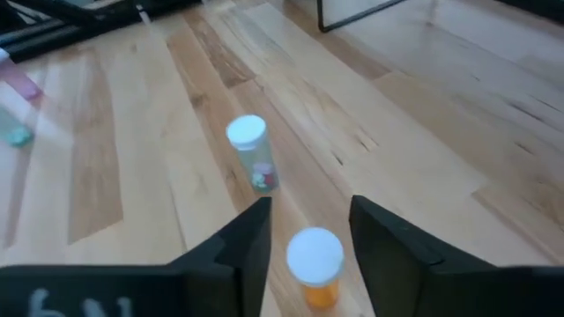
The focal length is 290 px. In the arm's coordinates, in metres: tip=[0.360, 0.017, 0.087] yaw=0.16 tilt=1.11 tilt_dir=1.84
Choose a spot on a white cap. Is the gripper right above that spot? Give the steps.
White cap: at (314, 252)
Spot straight below the gripper: (322, 246)
Error right in the picture: about -0.004 m
Error up in the picture: about -0.002 m
Picture right, in the arm's axes = (cos(yaw), sin(yaw)) = (cos(0.16), sin(0.16)) = (0.987, 0.159)
Picture up, in the arm's axes = (-sin(yaw), cos(yaw)) = (-0.159, 0.987)
Move = error right * picture right + error up * picture up = -0.004 * (0.987, 0.159) + (-0.002) * (-0.159, 0.987) = (-0.004, -0.003) m
New position = tip + move = (0.360, 0.017) + (-0.004, -0.003) = (0.356, 0.014) m
Distance to move = sqrt((-0.004)^2 + (-0.003)^2) = 0.005 m
Lined up (within 0.02 m)? 0.005 < 0.02, so yes
